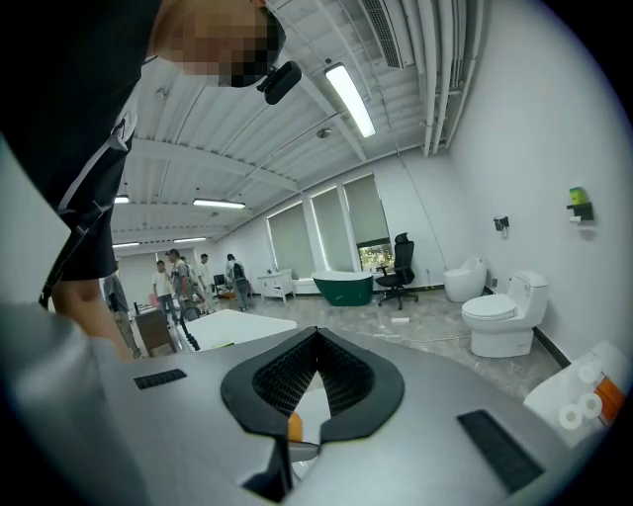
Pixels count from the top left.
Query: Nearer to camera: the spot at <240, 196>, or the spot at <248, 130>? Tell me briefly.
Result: The spot at <248, 130> is closer.
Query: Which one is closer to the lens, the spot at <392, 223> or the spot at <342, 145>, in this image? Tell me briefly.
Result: Should be the spot at <342, 145>.
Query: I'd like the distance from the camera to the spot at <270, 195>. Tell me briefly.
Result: 3.70 m or so.
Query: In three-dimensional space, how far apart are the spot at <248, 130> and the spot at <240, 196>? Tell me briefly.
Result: That's roughly 2.05 m.
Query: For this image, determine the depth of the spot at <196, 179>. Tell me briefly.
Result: The depth is 2.11 m.
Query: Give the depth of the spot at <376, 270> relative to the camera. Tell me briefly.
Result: Maybe 3.03 m.
